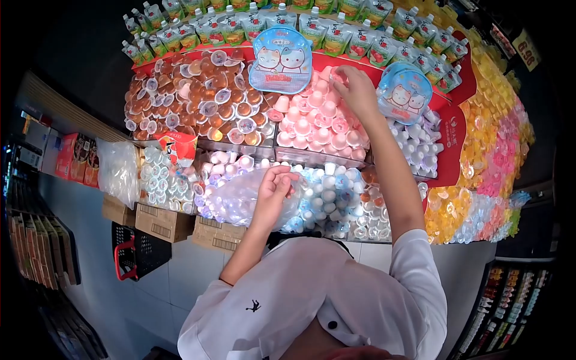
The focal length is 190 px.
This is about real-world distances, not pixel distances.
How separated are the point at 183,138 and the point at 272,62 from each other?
32.9 centimetres

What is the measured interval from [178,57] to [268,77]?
1.052 ft

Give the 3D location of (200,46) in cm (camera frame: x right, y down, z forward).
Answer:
(-26.2, -40.4, 41.6)

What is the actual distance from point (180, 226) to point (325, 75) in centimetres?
102.0

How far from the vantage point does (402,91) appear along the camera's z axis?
14.93 inches

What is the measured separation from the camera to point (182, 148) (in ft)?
1.590

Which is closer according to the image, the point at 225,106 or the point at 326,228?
the point at 225,106

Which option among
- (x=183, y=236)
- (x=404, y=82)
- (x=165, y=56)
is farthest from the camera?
(x=183, y=236)

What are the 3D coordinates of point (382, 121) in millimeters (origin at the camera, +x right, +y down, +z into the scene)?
(206, -120, 341)

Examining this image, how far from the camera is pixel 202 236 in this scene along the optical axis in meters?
1.008

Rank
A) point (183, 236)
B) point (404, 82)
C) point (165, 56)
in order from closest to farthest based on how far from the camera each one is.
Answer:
point (404, 82)
point (165, 56)
point (183, 236)

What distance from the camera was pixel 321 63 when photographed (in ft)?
1.536

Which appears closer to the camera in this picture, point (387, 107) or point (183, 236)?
point (387, 107)

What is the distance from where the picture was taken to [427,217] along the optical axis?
1.903ft

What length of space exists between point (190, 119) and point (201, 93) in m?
0.093

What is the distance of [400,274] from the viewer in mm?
251

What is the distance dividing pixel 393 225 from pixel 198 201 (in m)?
0.646

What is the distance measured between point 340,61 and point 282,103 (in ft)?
0.688

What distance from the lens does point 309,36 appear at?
1.225 feet

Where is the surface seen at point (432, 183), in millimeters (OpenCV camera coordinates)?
(562, 21, 540)

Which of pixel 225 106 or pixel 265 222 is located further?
pixel 225 106

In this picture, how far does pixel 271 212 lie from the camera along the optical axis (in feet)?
1.180

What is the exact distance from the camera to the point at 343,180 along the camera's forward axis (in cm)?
57.1
